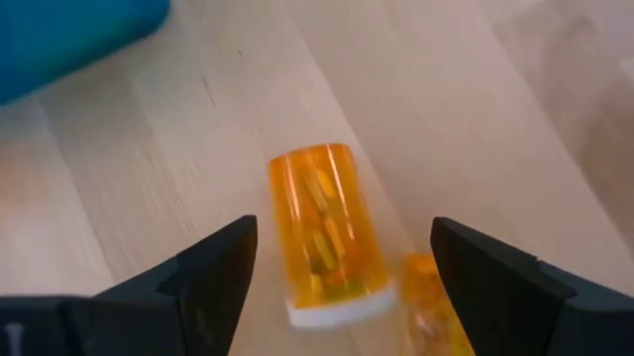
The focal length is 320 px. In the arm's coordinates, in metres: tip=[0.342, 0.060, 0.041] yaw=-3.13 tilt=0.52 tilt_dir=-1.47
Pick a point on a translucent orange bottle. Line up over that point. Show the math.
Translucent orange bottle: at (342, 288)
Where the gripper would land: (345, 233)
Gap right in the image ≈ -0.001 m
Gap up in the image ≈ -0.020 m
Image right, in the arm's axes = (cos(yaw), sin(yaw)) = (cos(-3.13), sin(-3.13)) = (-1.000, -0.012)
Image up, in the arm's axes = (-sin(yaw), cos(yaw)) = (0.012, -1.000)
Move = gap right × image right + gap up × image up = -0.001 × (-1.000, -0.012) + (-0.020) × (0.012, -1.000) = (0.001, 0.020) m
Goal = tip + move = (0.342, 0.060) + (0.001, 0.020) = (0.343, 0.080) m
Length of the move = √(0.001² + 0.020²) = 0.02002 m
Lined up before the move (within 0.02 m)? 0.02002 ≥ 0.02, so no
